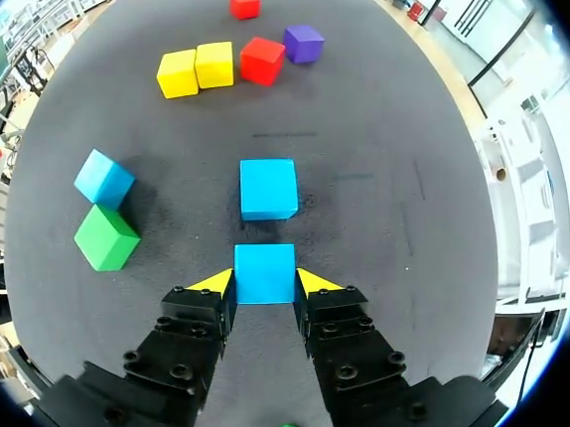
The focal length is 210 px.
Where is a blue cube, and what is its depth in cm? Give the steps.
Pixel: (267, 180)
Edge pixels: (241, 190), (296, 188)
Size in the image = sqrt((296 - 241)^2 + (190 - 188)^2) = 55 px
Physical size: about 3.0 cm
Distance from the camera = focal length * physical size / size in the image = 210 * 3.0 / 55 = 11.5 cm
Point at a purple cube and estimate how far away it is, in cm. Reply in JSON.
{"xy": [302, 41], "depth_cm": 15.6}
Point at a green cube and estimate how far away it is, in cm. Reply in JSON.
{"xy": [103, 237], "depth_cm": 9.1}
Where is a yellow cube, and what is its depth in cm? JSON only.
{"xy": [177, 72], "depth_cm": 13.1}
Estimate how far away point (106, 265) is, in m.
0.093
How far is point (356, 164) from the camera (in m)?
0.157
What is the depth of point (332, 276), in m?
0.131
